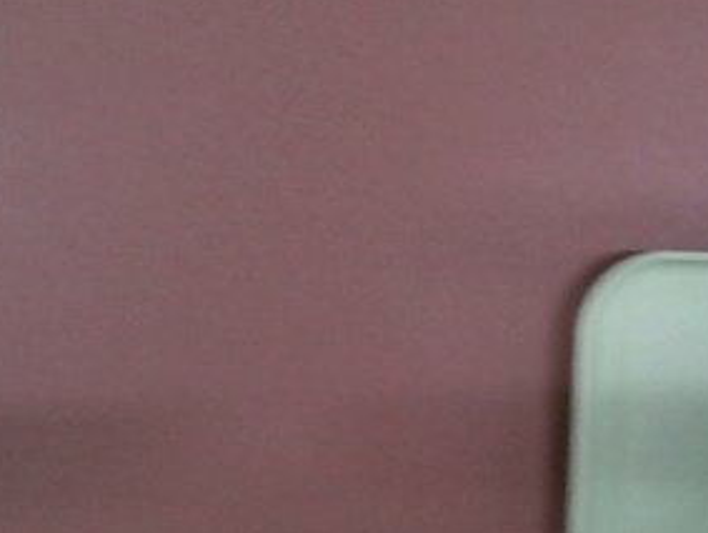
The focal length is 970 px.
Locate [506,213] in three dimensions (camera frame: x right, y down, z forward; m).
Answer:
(0.059, -0.020, 0.371)

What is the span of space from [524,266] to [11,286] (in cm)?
18.7

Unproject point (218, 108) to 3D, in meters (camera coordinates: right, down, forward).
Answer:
(-0.048, -0.057, 0.362)

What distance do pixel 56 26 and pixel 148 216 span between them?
73mm

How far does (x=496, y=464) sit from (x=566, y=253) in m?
0.09

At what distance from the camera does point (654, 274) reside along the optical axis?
0.37 m

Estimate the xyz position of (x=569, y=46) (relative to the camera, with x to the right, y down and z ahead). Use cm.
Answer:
(8.4, -8.5, 36.9)

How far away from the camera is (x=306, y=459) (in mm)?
371

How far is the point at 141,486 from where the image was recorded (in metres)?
0.37

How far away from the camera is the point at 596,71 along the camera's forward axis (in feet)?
1.22

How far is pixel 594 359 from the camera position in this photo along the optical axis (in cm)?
37.5

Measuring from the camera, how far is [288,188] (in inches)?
14.36

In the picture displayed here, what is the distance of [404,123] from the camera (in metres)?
0.37

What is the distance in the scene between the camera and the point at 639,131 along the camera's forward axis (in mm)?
373

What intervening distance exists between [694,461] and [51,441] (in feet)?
0.81

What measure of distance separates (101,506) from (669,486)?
0.721 ft

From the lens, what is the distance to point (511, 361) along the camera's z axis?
37.5 cm

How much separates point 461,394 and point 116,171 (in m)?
0.15
